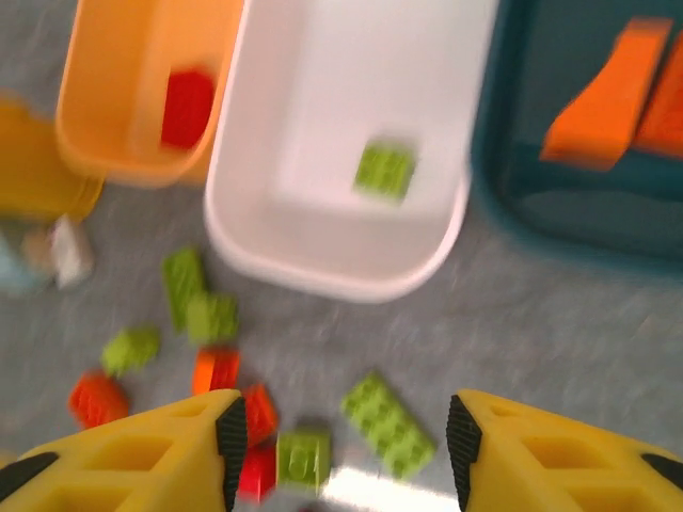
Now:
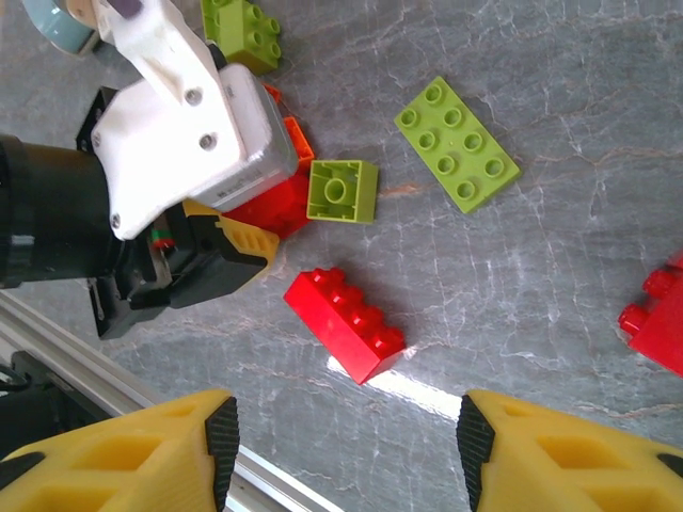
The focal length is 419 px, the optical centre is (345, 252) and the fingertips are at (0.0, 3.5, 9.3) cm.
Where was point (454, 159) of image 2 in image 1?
[387, 441]
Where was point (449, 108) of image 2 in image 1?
[380, 403]
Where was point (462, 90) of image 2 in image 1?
[388, 382]
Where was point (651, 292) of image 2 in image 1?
out of view
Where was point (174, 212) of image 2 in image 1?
out of view
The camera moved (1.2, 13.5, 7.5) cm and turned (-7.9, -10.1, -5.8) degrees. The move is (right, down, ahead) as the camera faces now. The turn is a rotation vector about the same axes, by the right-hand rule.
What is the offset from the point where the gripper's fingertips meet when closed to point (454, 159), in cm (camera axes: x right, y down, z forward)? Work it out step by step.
Match in image 1: (387, 441)
Lens distortion: small
Corrected for the turn = (387, 441) rotated by (7.9, 10.1, 5.8) degrees = (443, 386)
Disparity in y = 386 − 159 = 227 px
Pixels from centre = 386 − 252 = 134 px
Depth = (focal length × move down − pixels from centre × move ahead) / disparity = (419 × 13.5 − 134 × 7.5) / 227 = (5656.5 − 1005) / 227 = 4651.5 / 227 = 20.5 cm
Right of the camera = (x − centre x) × depth / focal length = (454 − 345) × 20.5 / 419 = 5.3 cm
Down from the camera = (y − centre y) × depth / focal length = (159 − 252) × 20.5 / 419 = -4.6 cm
Offset = (right, down, depth) − fingertips = (5.3, -4.6, 20.5) − (0.0, 3.5, 9.3) = (5.3, -8.1, 11.2) cm
Would closing now pinch that exact spot? no
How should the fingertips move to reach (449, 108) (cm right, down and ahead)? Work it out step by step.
Match in image 1: (380, 403)
Lens distortion: small
Corrected for the turn = (380, 403) rotated by (7.9, 10.1, 5.8) degrees = (441, 350)
Disparity in y = 350 − 108 = 242 px
Pixels from centre = 350 − 252 = 98 px
Depth = (focal length × move down − pixels from centre × move ahead) / disparity = (419 × 13.5 − 98 × 7.5) / 242 = (5656.5 − 735) / 242 = 4921.5 / 242 = 20.3 cm
Right of the camera = (x − centre x) × depth / focal length = (449 − 345) × 20.3 / 419 = 5.0 cm
Down from the camera = (y − centre y) × depth / focal length = (108 − 252) × 20.3 / 419 = -7.0 cm
Offset = (right, down, depth) − fingertips = (5.0, -7.0, 20.3) − (0.0, 3.5, 9.3) = (5.0, -10.5, 11.0) cm
Would closing now pinch that exact spot? no
